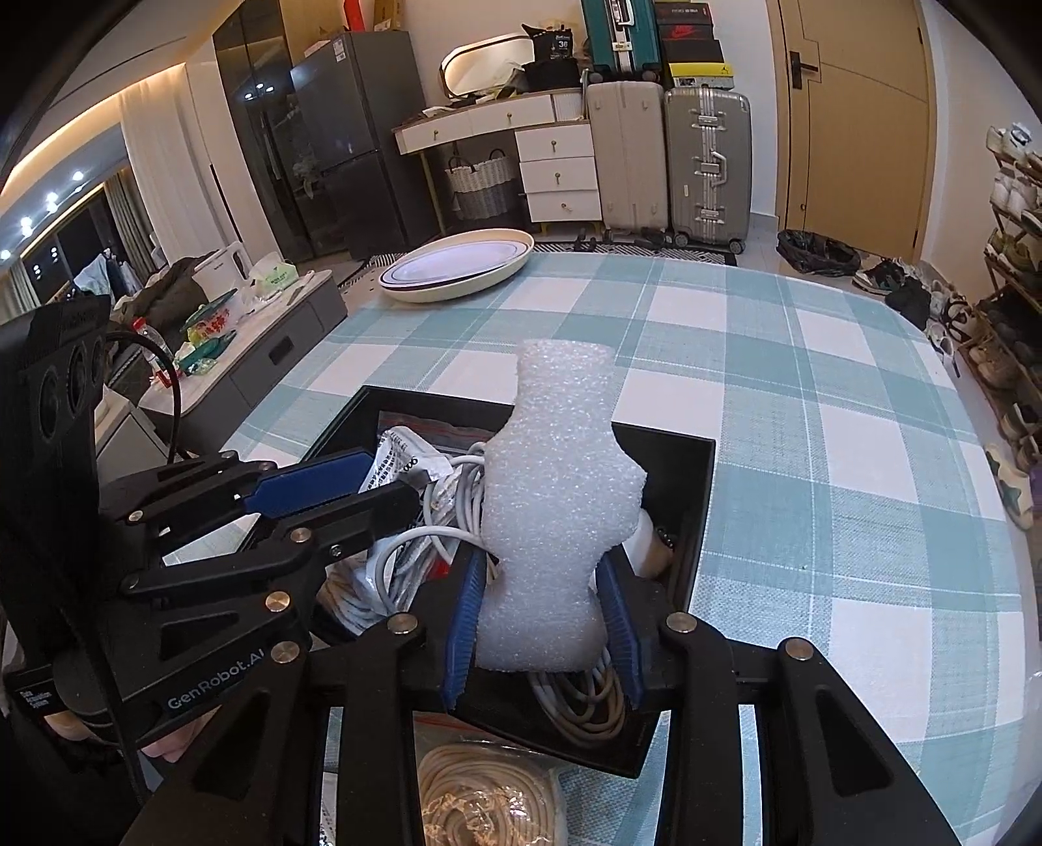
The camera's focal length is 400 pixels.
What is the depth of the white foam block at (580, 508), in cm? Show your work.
Real size ≈ 4.4 cm
Opposite edges: (484, 503), (638, 511)
Size in the image = √((638 − 484)² + (511 − 503)²) = 154 px
Distance = focal length × real size / size in the image = 400 × 4.4 / 154 = 11.4 cm
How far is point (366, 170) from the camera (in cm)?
159.6
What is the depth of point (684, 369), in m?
0.283
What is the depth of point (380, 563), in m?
0.135
